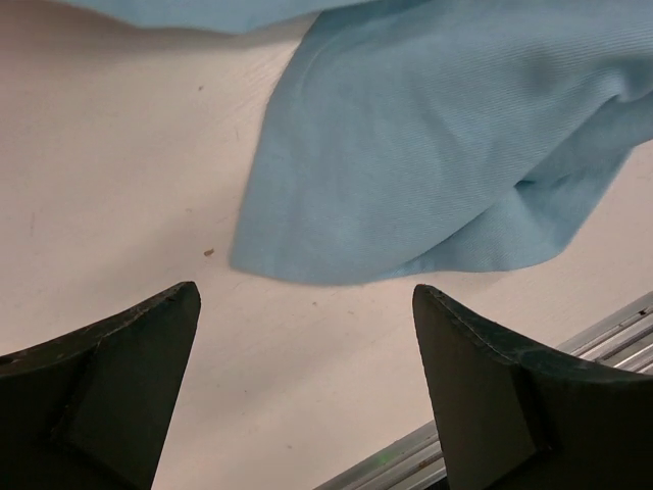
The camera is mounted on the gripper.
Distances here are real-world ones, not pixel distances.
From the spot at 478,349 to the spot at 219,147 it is 21 centimetres.
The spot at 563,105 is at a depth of 20 centimetres.
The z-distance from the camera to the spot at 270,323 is 28 centimetres.
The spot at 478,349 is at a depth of 9 centimetres.
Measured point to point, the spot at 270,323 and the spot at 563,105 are 22 centimetres apart.
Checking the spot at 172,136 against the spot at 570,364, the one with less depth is the spot at 570,364.
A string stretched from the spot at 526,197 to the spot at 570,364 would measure 19 centimetres.
